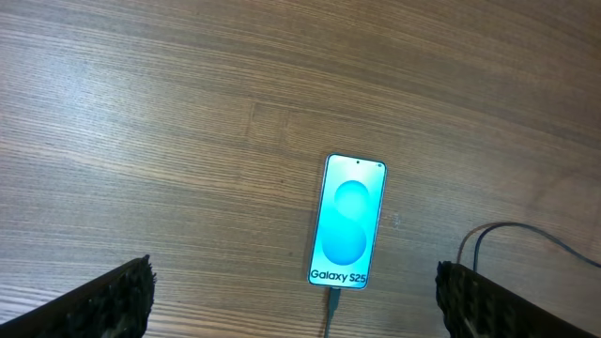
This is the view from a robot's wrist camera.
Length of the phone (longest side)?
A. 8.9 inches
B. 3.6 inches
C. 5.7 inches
C
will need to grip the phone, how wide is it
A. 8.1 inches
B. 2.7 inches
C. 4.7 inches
B
